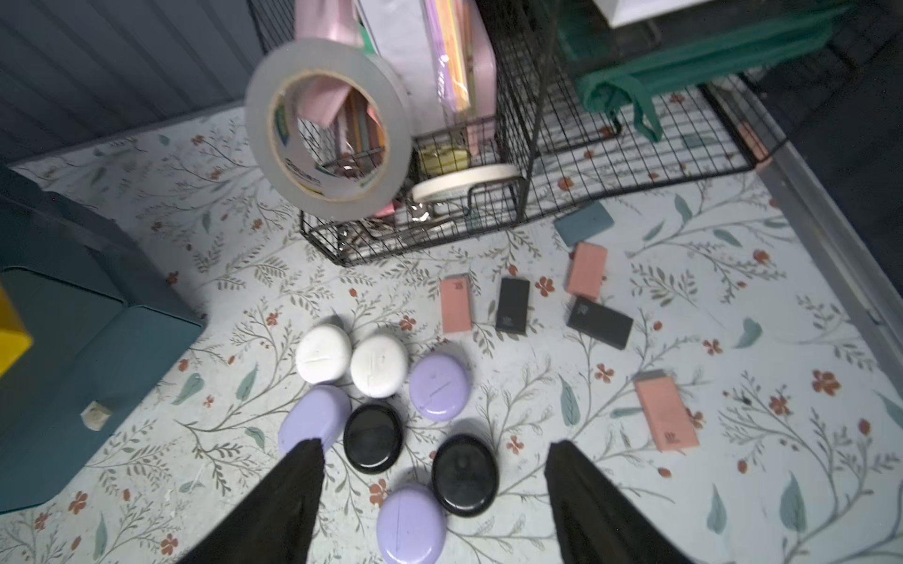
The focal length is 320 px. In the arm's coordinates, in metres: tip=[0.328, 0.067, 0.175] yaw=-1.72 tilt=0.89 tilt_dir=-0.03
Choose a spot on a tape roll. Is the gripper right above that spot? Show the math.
Tape roll: pixel (340, 198)
Where the gripper would land: (471, 439)
Error right in the image ≈ -0.087 m
Error up in the image ≈ 0.154 m
Image right, in the arm's axes = (cos(yaw), sin(yaw)) = (cos(-1.72), sin(-1.72)) = (-0.149, -0.989)
Image up, in the arm's axes = (-sin(yaw), cos(yaw)) = (0.989, -0.149)
Move = error right × image right + error up × image up = -0.087 × (-0.149, -0.989) + 0.154 × (0.989, -0.149) = (0.165, 0.063) m
Goal = tip + move = (0.328, 0.067) + (0.165, 0.063) = (0.493, 0.130) m
Distance to move = √(0.165² + 0.063²) = 0.177 m
Lined up (within 0.02 m)? 0.177 ≥ 0.02, so no
